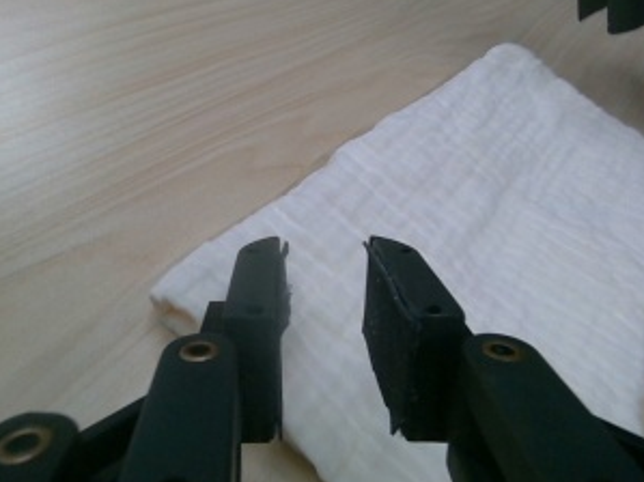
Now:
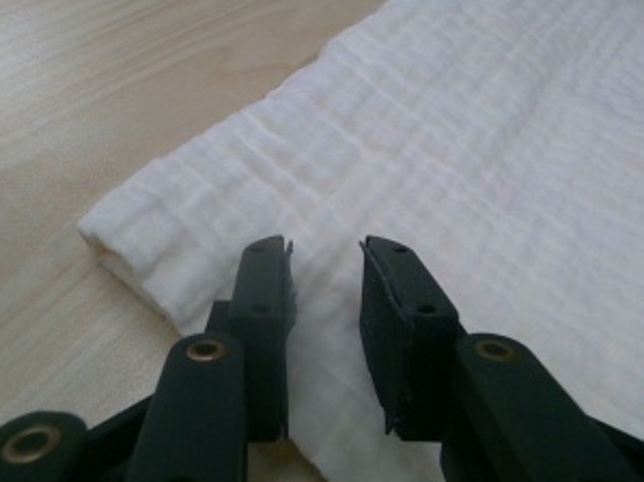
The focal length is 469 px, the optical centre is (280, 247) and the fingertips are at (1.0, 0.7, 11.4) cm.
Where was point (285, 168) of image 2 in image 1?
[305, 251]
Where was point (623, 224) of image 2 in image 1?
[558, 308]
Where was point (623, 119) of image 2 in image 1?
[563, 223]
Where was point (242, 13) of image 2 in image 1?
[266, 119]
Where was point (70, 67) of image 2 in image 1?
[129, 159]
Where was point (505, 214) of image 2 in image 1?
[470, 296]
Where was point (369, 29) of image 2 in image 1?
[369, 142]
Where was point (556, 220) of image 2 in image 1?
[508, 303]
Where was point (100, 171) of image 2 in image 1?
[158, 248]
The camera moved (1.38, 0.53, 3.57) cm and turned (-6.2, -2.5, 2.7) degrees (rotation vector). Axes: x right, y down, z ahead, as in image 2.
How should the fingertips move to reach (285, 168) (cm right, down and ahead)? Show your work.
Same point in image 1: (305, 251)
Lens distortion: small
Without the rotation = (305, 251) rotated by (6.2, 2.5, -2.7) degrees = (325, 198)
Disparity in x = 325 − 285 = 40 px
Pixels from centre = 325 − 280 = 45 px
Depth = (focal length × move right − pixels from centre × move ahead) / disparity = (469 × 1.38 − 45 × 3.57) / 40 = (647.22 − 160.65) / 40 = 486.57 / 40 = 12.2 cm
Right of the camera = (x − centre x) × depth / focal length = (285 − 280) × 12.2 / 469 = 0.1 cm
Down from the camera = (y − centre y) × depth / focal length = (168 − 247) × 12.2 / 469 = -2.1 cm
Offset = (right, down, depth) − fingertips = (0.1, -2.1, 12.2) − (1.0, 0.7, 11.4) = (-0.9, -2.8, 0.8) cm
Would the fingertips close on that exact spot? no
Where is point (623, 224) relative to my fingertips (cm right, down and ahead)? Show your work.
Same point in image 1: (558, 308)
Lens distortion: small
Without the rotation = (558, 308) rotated by (6.2, 2.5, -2.7) degrees = (586, 244)
Disparity in x = 586 − 623 = -37 px
Pixels from centre = 586 − 280 = 306 px
Depth = (focal length × move right − pixels from centre × move ahead) / disparity = (469 × 1.38 − 306 × 3.57) / (-37) = (647.22 − 1092.42) / (-37) = -445.2 / (-37) = 12.0 cm
Right of the camera = (x − centre x) × depth / focal length = (623 − 280) × 12.0 / 469 = 8.8 cm
Down from the camera = (y − centre y) × depth / focal length = (224 − 247) × 12.0 / 469 = -0.6 cm
Offset = (right, down, depth) − fingertips = (8.8, -0.6, 12.0) − (1.0, 0.7, 11.4) = (7.8, -1.3, 0.6) cm
Would the fingertips close on that exact spot? no
